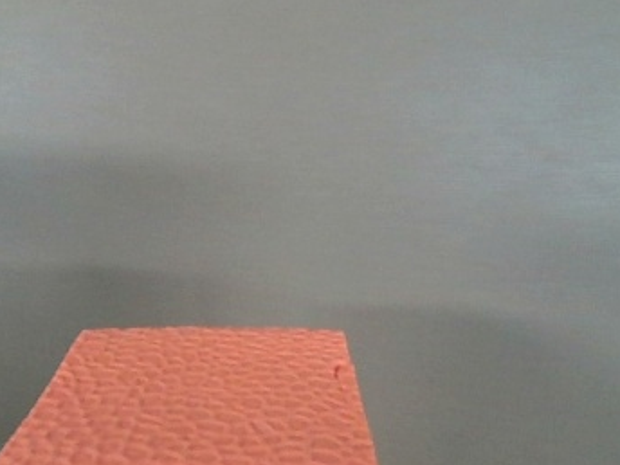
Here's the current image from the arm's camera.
<question>For my depth test, please say which of the spot at [190, 440] and the surface at [8, 134] is the farther object.</question>
<answer>The surface at [8, 134] is the more distant one.</answer>
<question>How far does the surface at [215, 325] lie from the point of view of this shot?</question>
<answer>I'd estimate 28.2 cm.</answer>
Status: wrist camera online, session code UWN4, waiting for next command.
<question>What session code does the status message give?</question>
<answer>UWN4</answer>
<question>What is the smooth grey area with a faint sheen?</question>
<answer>A surface that looks like brushed metal</answer>
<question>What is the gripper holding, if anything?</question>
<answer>Nothing that can be seen</answer>
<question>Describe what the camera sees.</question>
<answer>A plain grey surface with a soft sheen and some faint shadows fills most of the view. At the bottom, left of centre, is an orange-red piece with a bumpy, pebbled texture, which is probably part of the gripper. No other separate objects are visible.</answer>
